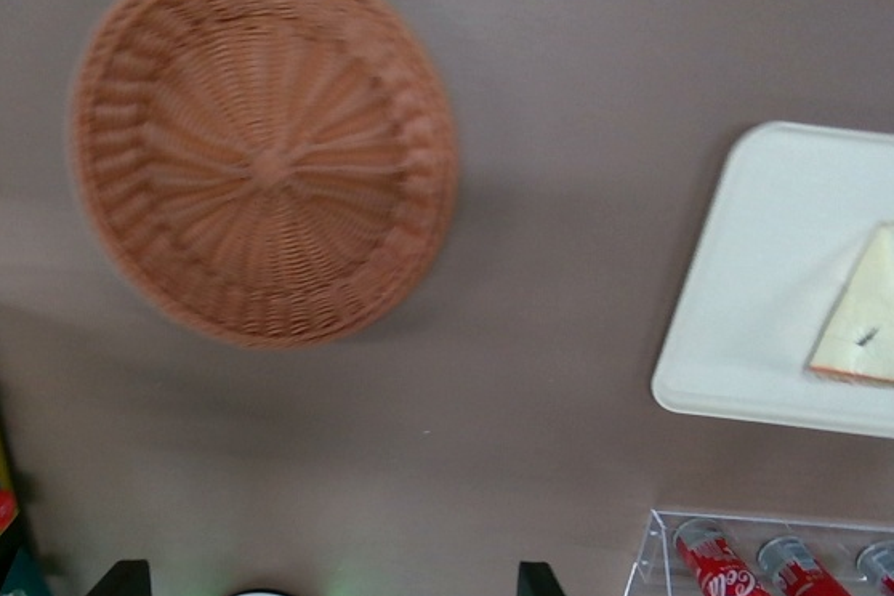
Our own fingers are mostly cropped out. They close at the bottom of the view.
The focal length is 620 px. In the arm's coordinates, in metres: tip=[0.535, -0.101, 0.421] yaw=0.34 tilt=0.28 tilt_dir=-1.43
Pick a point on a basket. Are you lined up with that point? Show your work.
Basket: pixel (261, 157)
Going straight down, the gripper lands at: (394, 232)
Gap right in the picture ≈ -0.109 m
Gap up in the picture ≈ 0.060 m
Picture right, in the arm's axes = (cos(yaw), sin(yaw)) = (cos(0.34), sin(0.34)) = (0.943, 0.333)
Picture up, in the arm's axes = (-sin(yaw), cos(yaw)) = (-0.333, 0.943)
Move = gap right * picture right + gap up * picture up = -0.109 * (0.943, 0.333) + 0.060 * (-0.333, 0.943) = (-0.123, 0.020) m
Target = tip + move = (0.535, -0.101) + (-0.123, 0.020) = (0.412, -0.081) m
Distance to move = sqrt((-0.123)^2 + 0.020^2) = 0.125 m
Lined up (within 0.02 m)? 0.125 >= 0.02, so no
